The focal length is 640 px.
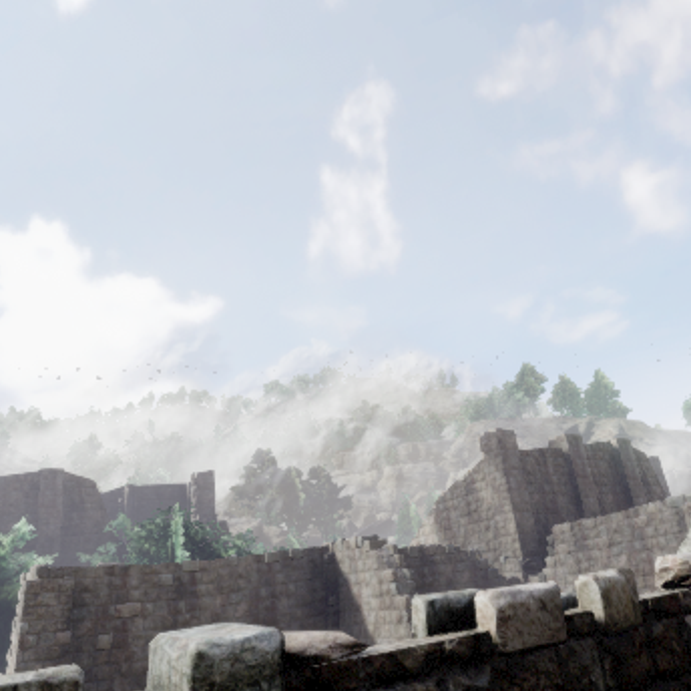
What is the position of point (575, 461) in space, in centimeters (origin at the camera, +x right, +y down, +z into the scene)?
(1226, 616, 3324)

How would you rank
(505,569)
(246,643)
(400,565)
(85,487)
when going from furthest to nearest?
(85,487) > (505,569) > (400,565) > (246,643)

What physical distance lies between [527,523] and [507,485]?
198 cm

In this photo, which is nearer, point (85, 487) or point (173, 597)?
point (173, 597)

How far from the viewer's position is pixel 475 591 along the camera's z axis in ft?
15.4

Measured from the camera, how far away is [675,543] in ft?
73.8

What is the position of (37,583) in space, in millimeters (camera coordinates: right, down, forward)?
(-8962, 7031, 19872)

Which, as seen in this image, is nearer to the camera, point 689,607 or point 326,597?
point 689,607

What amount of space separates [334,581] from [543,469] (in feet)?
44.2

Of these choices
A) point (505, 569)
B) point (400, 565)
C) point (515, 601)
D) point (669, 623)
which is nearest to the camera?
point (515, 601)

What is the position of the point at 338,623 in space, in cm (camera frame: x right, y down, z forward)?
(-14, 1021, 2387)

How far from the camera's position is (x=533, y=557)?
2943cm

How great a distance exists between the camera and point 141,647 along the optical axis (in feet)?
68.7

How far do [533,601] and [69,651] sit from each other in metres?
19.8

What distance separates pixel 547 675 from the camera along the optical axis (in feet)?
13.6

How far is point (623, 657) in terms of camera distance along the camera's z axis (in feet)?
14.9

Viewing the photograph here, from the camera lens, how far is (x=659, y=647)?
15.6 ft

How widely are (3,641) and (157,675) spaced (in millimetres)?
32649

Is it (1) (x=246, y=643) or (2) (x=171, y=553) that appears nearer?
(1) (x=246, y=643)

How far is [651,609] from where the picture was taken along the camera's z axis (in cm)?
486

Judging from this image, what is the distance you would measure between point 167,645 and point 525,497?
29.4 metres

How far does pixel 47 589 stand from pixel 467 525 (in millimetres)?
19923

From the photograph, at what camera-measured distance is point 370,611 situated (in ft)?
72.5
